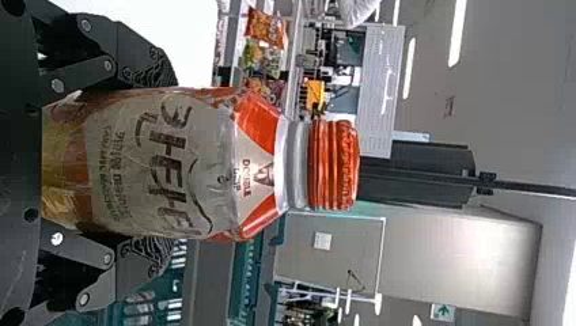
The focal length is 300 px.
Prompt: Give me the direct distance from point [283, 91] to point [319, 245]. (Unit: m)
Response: 1.291 meters

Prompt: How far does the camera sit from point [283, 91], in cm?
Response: 158.6 centimeters

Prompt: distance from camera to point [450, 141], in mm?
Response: 3741 millimeters

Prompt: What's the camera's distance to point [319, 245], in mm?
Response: 2310 millimeters

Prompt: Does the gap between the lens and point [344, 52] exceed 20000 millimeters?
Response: no

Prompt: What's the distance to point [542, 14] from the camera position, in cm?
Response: 244.6 centimeters

